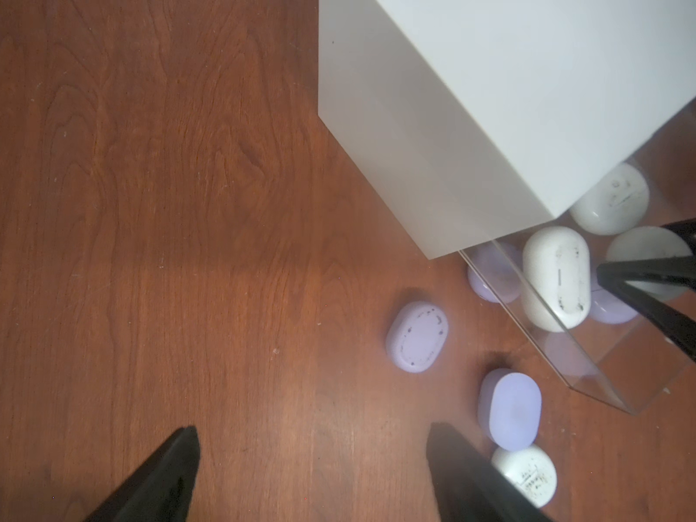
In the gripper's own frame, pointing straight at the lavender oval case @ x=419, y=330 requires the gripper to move down.
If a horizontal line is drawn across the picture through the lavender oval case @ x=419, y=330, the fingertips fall below it.
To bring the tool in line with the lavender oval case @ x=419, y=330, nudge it right.
